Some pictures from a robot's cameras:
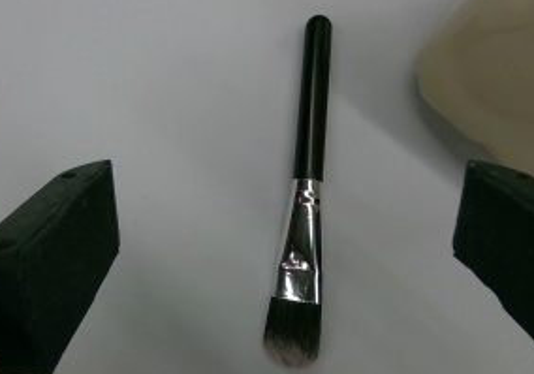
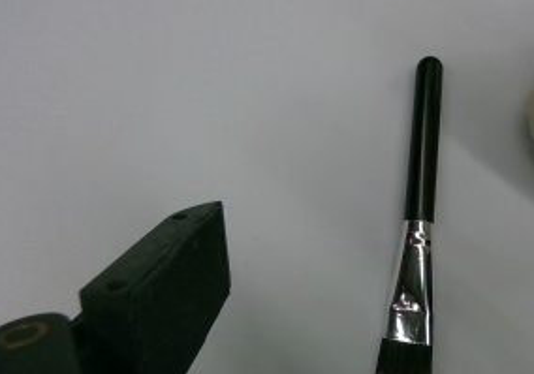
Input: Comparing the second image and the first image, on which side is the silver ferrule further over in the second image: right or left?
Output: right
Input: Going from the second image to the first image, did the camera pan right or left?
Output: right
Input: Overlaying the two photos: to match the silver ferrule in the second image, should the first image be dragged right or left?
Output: right
